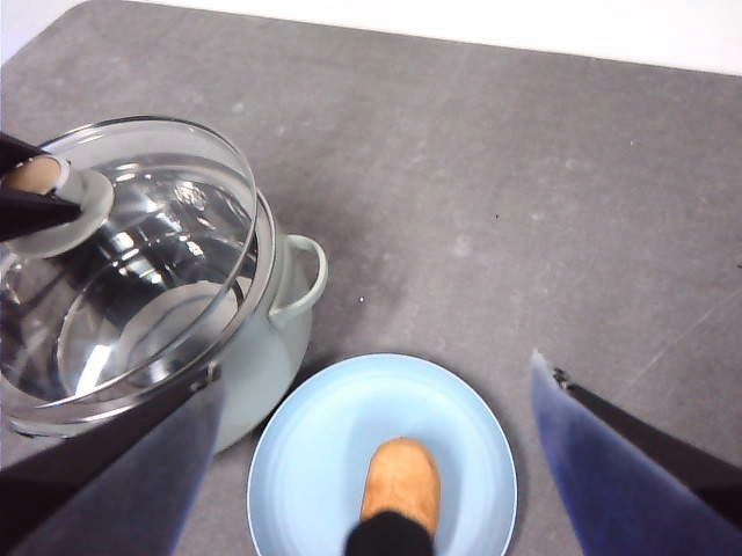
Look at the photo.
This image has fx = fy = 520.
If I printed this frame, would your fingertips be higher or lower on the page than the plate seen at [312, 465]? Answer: higher
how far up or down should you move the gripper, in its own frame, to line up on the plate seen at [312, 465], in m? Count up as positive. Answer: -0.219
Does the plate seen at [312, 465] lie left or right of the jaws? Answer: left
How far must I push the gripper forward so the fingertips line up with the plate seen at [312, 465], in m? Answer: 0.220
